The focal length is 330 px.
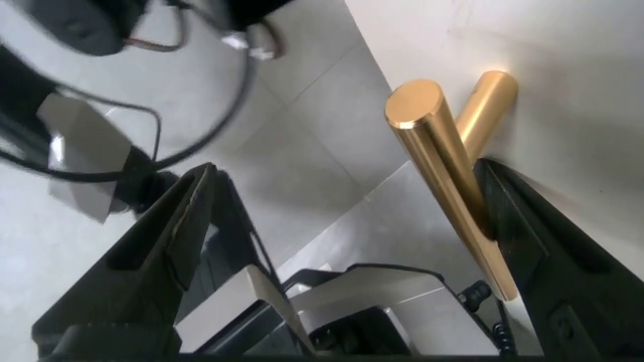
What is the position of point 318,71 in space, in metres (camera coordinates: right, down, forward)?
(-0.003, -0.196, 0.599)

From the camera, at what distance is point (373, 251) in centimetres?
81.6

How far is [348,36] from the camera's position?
0.571 metres

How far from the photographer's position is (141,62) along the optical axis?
1.663ft

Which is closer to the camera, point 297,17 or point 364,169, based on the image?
point 297,17

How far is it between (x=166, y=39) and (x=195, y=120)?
14.8 centimetres

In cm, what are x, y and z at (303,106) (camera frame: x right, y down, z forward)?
(-3.3, -14.3, 64.0)

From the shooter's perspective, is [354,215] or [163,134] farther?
[354,215]

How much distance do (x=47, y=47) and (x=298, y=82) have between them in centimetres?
37.8

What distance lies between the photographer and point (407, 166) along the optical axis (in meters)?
0.865

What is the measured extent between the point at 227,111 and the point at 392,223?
1.555 feet

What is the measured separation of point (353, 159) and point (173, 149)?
39.3 cm

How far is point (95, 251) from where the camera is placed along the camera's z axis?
71.7 cm

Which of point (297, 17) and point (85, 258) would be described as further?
point (85, 258)

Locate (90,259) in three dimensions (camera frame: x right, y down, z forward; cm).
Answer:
(-51.2, 17.9, 72.7)

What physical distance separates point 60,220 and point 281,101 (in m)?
0.490

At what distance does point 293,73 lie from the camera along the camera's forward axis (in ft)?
1.931

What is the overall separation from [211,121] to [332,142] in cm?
25.8

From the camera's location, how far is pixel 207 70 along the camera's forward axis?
0.542 metres

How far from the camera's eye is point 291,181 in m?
0.776

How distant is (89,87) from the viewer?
516 mm
